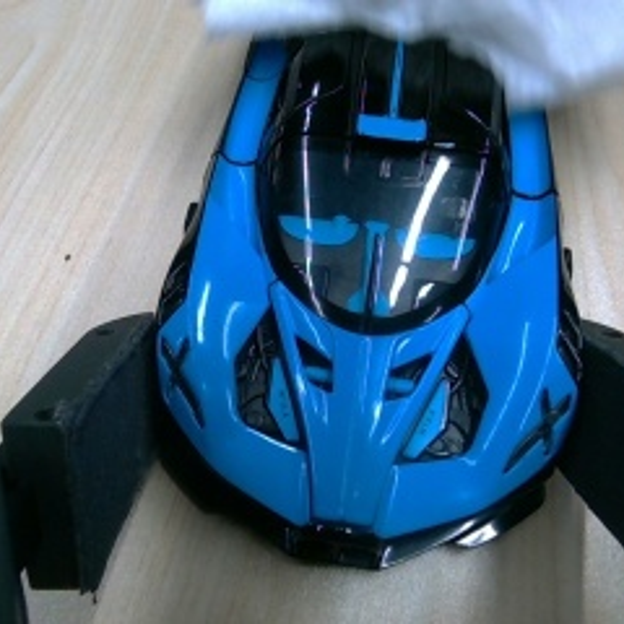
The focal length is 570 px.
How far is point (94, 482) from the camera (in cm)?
6.6
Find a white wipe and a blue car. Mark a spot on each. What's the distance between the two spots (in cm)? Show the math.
White wipe: at (560, 45), depth ≈ 9.0 cm
Blue car: at (370, 339), depth ≈ 7.9 cm
Gap in the image plane ≈ 5.6 cm
Depth gap = 9.0 − 7.9 = 1.1 cm
Straight-line distance = √(gap in the image plane² + depth gap²) = √(5.6² + 1.1²) = 5.7 cm
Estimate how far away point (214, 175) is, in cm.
9.3
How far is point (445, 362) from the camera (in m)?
0.078
